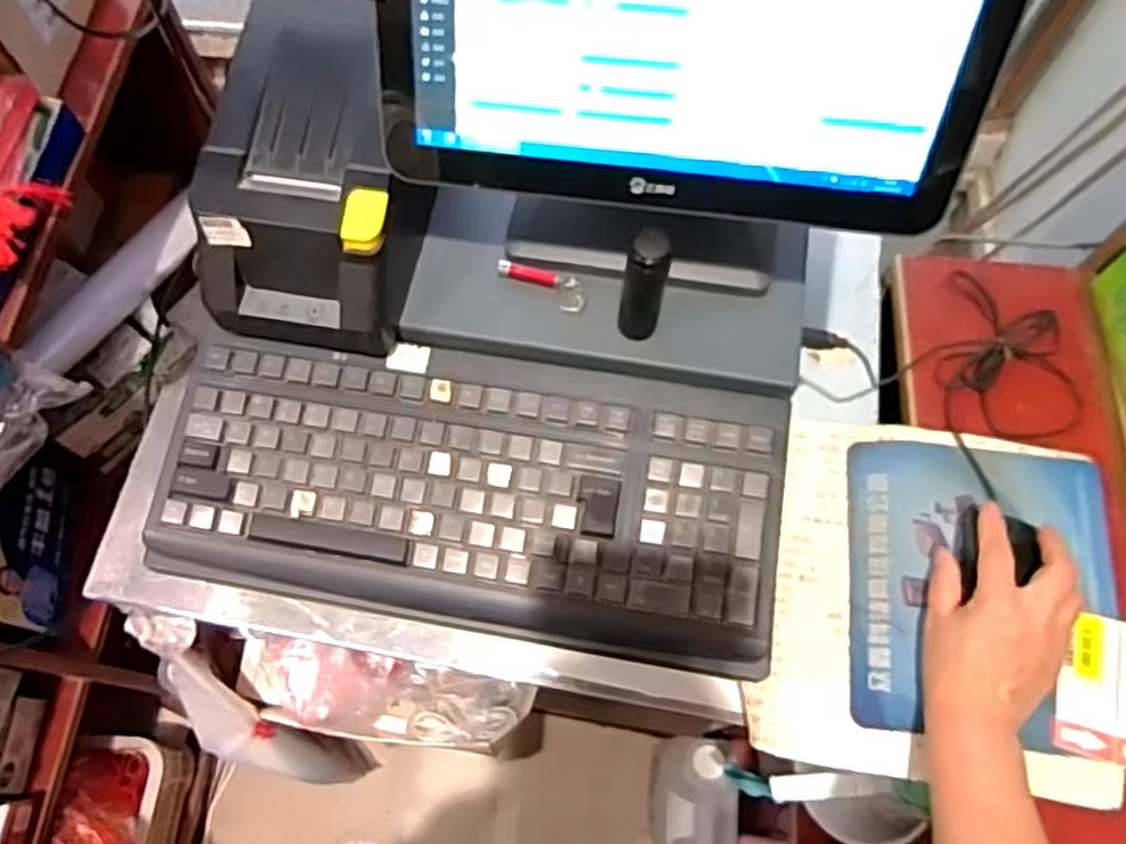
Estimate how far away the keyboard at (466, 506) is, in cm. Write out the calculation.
Edge pixels: (168, 449), (780, 542)
Real size: about 39.8 cm
Size in pixels = sqrt((780 - 168)^2 + (542 - 449)^2) = 619 px
Focal length: about 810 px
Depth = focal length * real size / size in pixels = 810 * 39.8 / 619 = 52.1 cm
